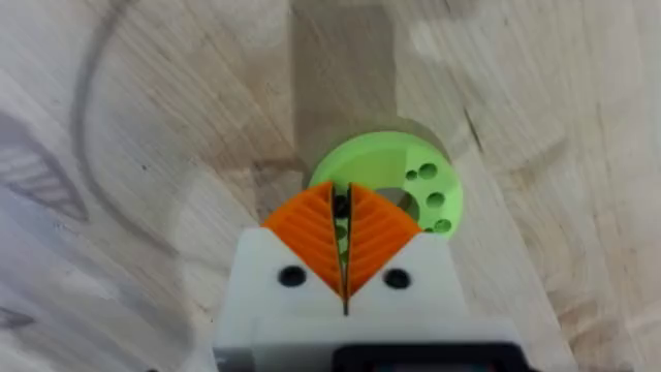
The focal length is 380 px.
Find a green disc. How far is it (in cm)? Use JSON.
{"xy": [382, 160], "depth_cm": 19.5}
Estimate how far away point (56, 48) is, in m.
0.175
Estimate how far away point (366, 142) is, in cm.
19.6
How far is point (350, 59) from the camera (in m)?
0.188
